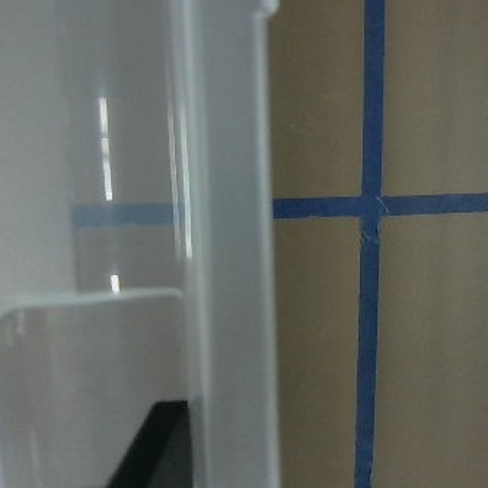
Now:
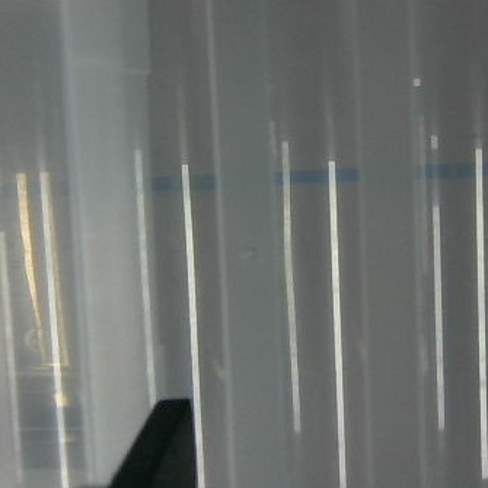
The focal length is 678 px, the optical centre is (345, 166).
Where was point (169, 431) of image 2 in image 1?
on the gripper
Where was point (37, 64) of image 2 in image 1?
out of view
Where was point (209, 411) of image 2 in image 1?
out of view
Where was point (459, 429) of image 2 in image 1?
out of view
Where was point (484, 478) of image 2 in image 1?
out of view
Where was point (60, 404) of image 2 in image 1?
out of view
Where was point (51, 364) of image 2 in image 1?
out of view
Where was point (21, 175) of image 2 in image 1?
out of view
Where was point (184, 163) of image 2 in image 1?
out of view
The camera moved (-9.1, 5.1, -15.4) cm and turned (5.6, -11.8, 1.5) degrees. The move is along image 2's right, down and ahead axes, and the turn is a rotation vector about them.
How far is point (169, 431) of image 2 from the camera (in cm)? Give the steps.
In image 1: it moves with the camera, so can't triangulate
Depth by eye ~ 12.9 cm
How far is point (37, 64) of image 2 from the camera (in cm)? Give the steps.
In image 1: out of view, so can't triangulate
Depth by eye ~ 46.6 cm
